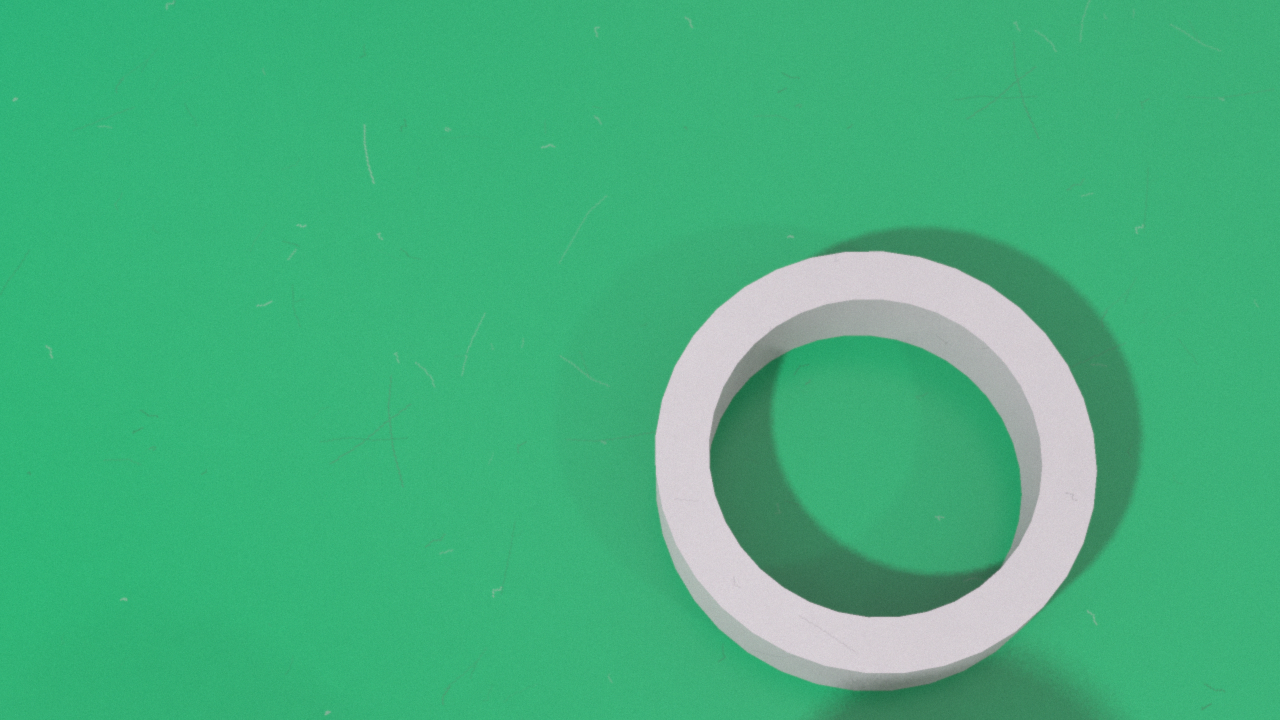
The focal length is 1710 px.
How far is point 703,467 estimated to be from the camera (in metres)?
0.391

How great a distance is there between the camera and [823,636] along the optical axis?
0.377 m

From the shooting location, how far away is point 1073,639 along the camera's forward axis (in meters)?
0.400

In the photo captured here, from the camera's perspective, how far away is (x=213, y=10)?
46.2cm

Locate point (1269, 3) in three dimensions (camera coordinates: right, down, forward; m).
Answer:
(0.168, -0.095, 0.457)

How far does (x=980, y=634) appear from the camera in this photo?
37.7cm

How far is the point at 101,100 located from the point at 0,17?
3.9 centimetres

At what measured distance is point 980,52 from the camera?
45.4 centimetres

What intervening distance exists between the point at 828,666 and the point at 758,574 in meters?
0.025

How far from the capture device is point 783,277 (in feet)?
1.334

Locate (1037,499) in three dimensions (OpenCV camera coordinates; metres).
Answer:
(0.090, 0.032, 0.388)

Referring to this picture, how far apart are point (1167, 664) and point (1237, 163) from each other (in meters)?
0.133

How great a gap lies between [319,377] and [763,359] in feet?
0.361

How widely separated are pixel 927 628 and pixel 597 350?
10.8cm

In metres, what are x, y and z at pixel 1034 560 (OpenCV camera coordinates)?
(0.088, 0.045, 0.382)

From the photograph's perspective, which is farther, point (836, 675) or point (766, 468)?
point (766, 468)

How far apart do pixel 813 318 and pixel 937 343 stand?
0.033 metres

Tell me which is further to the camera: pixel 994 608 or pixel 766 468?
pixel 766 468

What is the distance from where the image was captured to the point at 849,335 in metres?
0.427

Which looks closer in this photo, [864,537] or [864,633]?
[864,633]

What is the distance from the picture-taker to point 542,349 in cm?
42.7
